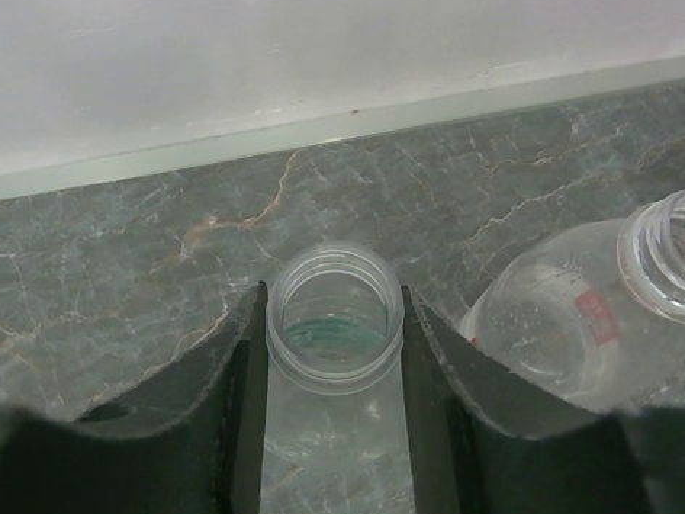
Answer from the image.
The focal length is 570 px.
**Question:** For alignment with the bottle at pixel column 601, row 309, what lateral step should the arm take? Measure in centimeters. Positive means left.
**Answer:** -7.8

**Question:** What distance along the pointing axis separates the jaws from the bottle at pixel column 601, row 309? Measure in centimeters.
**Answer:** 0.7

